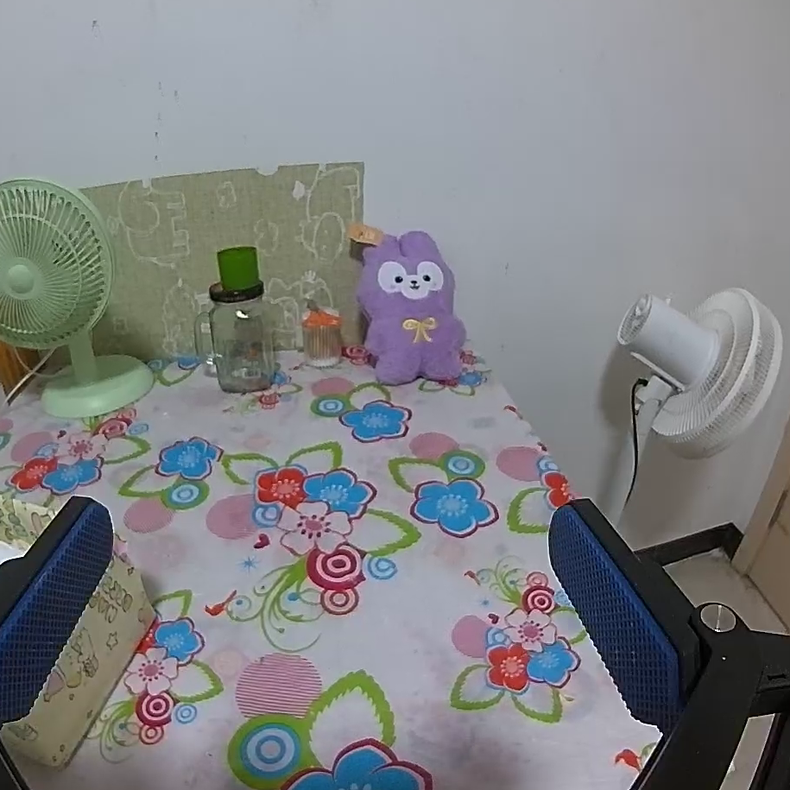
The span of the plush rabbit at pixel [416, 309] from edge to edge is 0.133 meters.
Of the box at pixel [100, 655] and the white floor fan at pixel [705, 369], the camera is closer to the box.
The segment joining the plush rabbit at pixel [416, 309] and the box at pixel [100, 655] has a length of 0.562 meters.
